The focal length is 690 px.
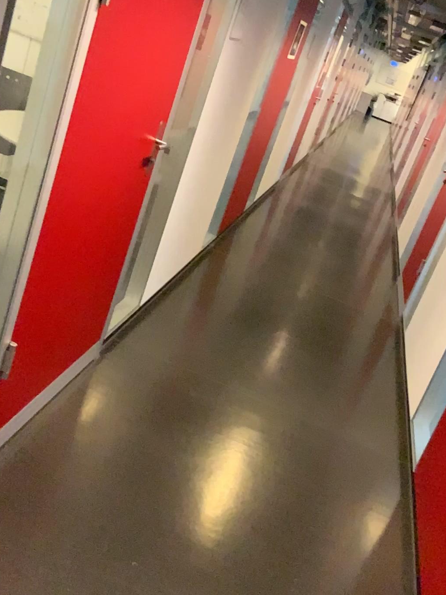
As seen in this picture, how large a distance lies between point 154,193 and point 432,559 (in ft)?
6.37

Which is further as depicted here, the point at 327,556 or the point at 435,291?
the point at 435,291

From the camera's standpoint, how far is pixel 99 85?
2.01 m

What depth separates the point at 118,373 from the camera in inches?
123

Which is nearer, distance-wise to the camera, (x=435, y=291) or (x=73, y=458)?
(x=73, y=458)

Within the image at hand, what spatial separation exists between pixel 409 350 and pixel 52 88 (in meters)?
2.88

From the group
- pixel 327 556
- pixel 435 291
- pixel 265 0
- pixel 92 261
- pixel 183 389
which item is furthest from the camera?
pixel 435 291

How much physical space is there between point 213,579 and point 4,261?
3.79 ft

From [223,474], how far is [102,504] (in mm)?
540

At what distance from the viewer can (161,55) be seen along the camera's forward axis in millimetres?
2406

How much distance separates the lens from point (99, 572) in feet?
6.81

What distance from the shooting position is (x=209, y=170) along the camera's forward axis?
416cm

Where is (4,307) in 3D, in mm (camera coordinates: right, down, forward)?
(-632, 28, 2039)

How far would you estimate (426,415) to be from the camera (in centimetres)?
304

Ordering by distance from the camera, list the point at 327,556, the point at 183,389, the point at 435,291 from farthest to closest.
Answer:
1. the point at 435,291
2. the point at 183,389
3. the point at 327,556

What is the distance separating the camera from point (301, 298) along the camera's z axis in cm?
476

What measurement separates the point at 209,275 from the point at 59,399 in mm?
2011

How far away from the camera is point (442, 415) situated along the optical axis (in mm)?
2760

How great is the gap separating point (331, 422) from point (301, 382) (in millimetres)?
339

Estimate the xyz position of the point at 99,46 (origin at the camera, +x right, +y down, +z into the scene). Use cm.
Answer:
(-34, -69, 189)

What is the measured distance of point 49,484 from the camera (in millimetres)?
2337

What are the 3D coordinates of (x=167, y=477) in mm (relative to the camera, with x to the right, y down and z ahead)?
(-200, 655, 2579)
